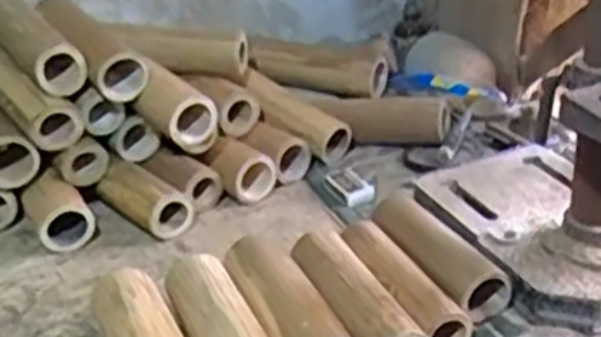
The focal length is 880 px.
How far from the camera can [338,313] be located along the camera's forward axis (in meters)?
0.738

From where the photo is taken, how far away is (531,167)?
95.0 centimetres

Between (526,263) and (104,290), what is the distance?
370 mm

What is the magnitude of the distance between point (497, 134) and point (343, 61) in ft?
0.695

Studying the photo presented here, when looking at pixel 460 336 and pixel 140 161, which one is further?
pixel 140 161

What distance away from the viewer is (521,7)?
1097 millimetres

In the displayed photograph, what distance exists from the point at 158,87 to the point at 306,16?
13.43 inches

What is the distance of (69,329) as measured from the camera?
799 mm

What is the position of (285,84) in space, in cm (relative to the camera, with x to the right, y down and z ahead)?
(-1.7, -10.3, 109.9)

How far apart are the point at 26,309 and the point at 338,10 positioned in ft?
2.021

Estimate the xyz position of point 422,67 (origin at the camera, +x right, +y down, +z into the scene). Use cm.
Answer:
(16.3, -13.5, 117.1)

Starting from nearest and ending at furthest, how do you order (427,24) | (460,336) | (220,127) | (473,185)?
1. (460,336)
2. (473,185)
3. (220,127)
4. (427,24)

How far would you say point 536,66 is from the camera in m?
1.137

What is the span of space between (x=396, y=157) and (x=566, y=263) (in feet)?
1.102

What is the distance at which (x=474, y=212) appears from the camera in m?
0.864

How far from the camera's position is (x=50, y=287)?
854mm

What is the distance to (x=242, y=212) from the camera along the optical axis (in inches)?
38.87

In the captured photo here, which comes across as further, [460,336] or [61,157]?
[61,157]

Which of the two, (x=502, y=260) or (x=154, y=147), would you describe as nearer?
(x=502, y=260)

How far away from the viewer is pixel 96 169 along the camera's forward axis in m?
0.960

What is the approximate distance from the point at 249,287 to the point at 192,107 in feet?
0.766

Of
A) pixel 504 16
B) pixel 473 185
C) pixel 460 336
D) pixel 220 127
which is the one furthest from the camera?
pixel 504 16

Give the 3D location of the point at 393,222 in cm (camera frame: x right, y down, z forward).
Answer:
(9.2, 5.3, 86.3)
